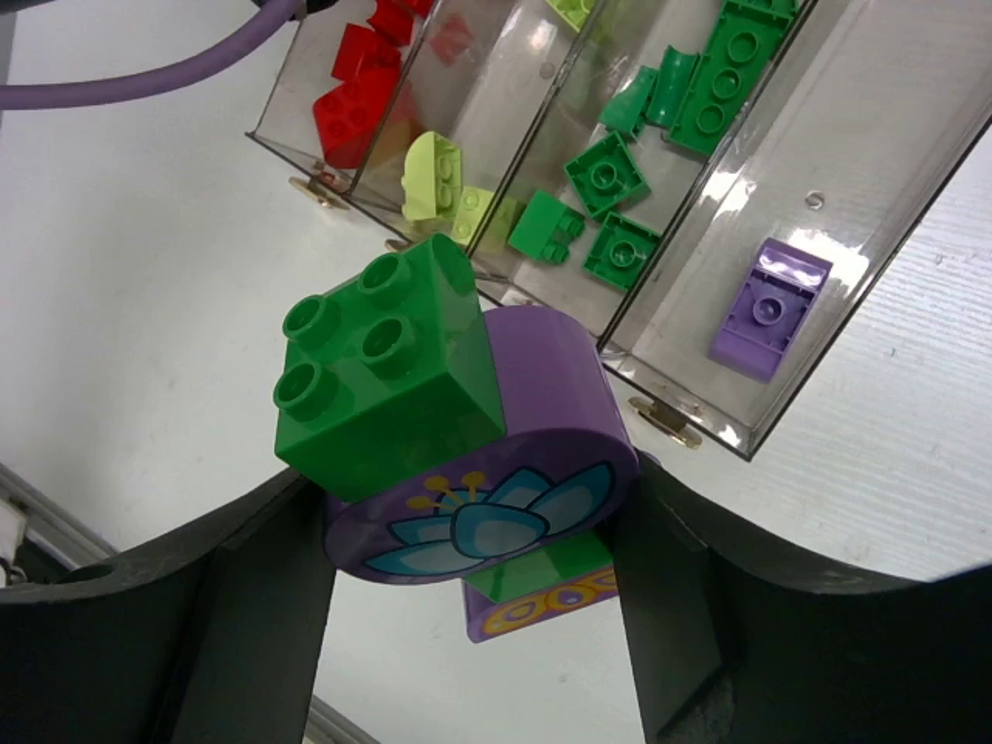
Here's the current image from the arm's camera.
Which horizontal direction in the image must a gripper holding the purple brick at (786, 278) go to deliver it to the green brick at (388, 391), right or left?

Left

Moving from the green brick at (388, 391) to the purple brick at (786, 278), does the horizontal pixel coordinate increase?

Yes

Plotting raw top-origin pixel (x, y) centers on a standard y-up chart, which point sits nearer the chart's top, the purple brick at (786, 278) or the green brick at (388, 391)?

The green brick

